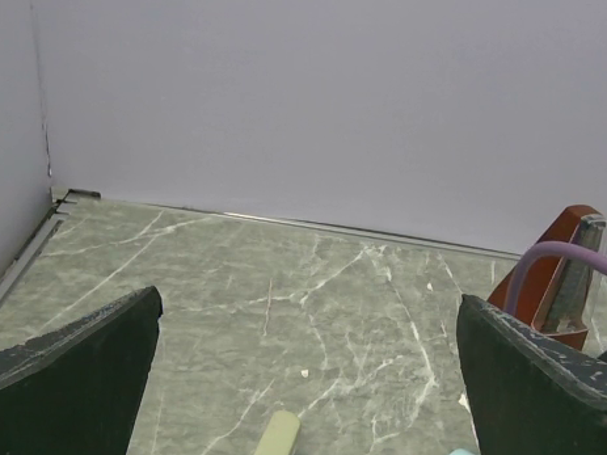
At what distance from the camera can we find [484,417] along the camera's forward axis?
11.9cm

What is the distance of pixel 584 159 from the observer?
0.738 meters

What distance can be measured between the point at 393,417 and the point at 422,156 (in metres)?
0.382

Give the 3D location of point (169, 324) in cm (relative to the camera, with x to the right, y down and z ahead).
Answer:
(-14.7, 10.7, 57.0)

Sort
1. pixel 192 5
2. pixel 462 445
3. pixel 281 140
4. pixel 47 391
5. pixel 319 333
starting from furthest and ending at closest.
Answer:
1. pixel 281 140
2. pixel 192 5
3. pixel 319 333
4. pixel 462 445
5. pixel 47 391

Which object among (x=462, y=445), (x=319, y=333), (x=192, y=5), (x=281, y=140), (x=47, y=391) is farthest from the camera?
(x=281, y=140)

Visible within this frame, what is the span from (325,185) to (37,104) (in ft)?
1.310

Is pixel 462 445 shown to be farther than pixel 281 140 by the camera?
No

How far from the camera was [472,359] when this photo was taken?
0.129 m

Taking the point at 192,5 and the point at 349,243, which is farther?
the point at 349,243

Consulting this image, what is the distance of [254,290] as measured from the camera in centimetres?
64.3

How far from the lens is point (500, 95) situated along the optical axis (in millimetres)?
690

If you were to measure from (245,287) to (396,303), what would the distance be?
19.7 centimetres

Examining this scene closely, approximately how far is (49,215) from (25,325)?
25.0 cm

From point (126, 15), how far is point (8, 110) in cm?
17.9

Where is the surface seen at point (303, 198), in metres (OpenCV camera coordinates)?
(0.001, -0.043, 0.779)

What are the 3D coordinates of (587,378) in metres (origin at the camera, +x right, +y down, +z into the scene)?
(0.048, 0.025, 0.082)

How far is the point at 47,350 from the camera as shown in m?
0.097

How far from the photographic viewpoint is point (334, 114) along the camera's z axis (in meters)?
0.709

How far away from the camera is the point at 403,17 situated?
0.639 metres

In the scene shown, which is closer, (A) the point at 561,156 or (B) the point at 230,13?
(B) the point at 230,13

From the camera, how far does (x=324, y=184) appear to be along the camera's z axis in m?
0.767

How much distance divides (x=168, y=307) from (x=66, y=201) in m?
0.275
